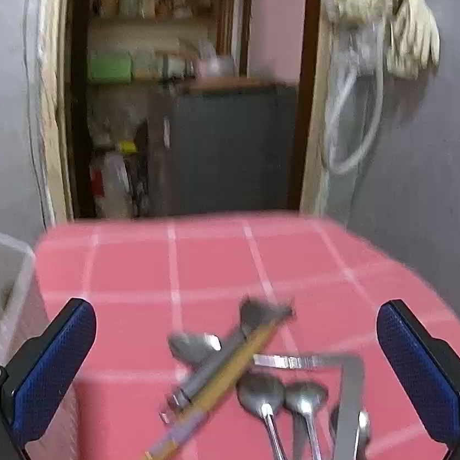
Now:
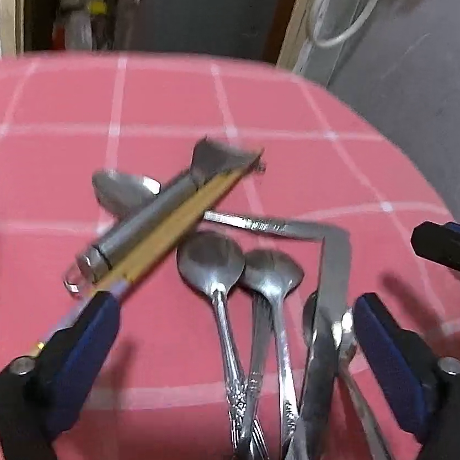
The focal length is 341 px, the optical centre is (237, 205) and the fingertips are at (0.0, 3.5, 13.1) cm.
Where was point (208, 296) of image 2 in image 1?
[261, 417]
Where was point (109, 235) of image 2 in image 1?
[188, 383]
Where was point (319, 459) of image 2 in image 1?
out of view
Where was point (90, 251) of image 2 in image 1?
[177, 395]
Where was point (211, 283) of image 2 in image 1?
[262, 407]
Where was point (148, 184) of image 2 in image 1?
[209, 341]
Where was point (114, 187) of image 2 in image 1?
[186, 349]
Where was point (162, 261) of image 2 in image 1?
[226, 395]
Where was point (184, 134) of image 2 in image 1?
[230, 294]
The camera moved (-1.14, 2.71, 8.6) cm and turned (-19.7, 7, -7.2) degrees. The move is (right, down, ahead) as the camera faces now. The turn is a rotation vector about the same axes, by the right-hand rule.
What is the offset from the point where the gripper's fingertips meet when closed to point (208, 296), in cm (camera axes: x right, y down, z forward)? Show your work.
Same point in image 1: (261, 417)
Lens distortion: too large to triangulate
Depth ≈ 17.1 cm
Right of the camera = (x - centre x) × depth / focal length = (208 - 237) × 17.1 / 341 = -1.5 cm
Down from the camera = (y - centre y) × depth / focal length = (296 - 205) × 17.1 / 341 = 4.6 cm
Offset = (right, down, depth) - fingertips = (-1.5, 4.6, 17.1) - (0.0, 3.5, 13.1) = (-1.5, 1.1, 4.0) cm
Between the fingers? no
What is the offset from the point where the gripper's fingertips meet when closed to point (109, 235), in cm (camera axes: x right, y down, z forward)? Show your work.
Same point in image 1: (188, 383)
Lens distortion: too large to triangulate
Depth ≈ 17.4 cm
Right of the camera ≈ -6.9 cm
Down from the camera ≈ 1.6 cm
Offset = (right, down, depth) - fingertips = (-6.9, 1.6, 17.4) - (0.0, 3.5, 13.1) = (-6.9, -1.9, 4.3) cm
Between the fingers? no
